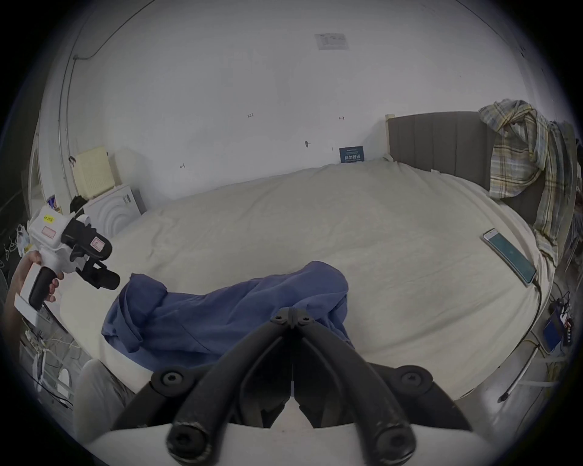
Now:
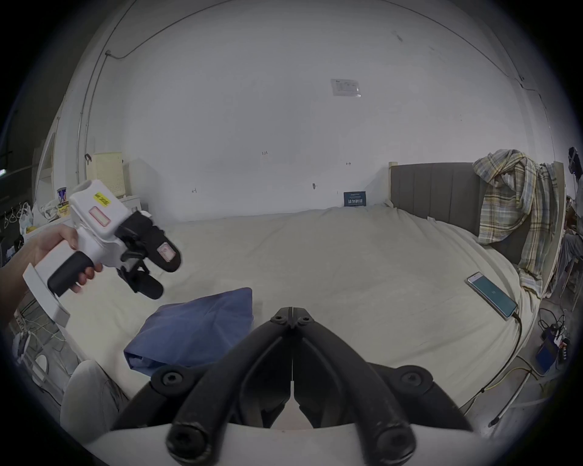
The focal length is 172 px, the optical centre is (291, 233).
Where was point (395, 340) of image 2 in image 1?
[408, 310]
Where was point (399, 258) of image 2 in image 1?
[405, 210]
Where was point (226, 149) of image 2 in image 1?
[210, 117]
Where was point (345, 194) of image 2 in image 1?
[341, 150]
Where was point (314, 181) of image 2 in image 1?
[306, 139]
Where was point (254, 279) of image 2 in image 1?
[242, 245]
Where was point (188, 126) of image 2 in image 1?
[167, 103]
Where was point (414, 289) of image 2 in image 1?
[426, 245]
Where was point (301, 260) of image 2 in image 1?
[293, 219]
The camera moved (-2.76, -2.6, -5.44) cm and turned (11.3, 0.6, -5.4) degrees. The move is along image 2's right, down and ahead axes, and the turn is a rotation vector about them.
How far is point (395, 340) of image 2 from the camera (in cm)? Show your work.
Match in image 1: (408, 310)
Lens distortion: too large to triangulate
Depth by eye ≈ 20.4 cm
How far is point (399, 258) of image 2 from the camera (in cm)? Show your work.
Match in image 1: (405, 210)
Lens distortion: too large to triangulate
Depth by eye ≈ 43.2 cm
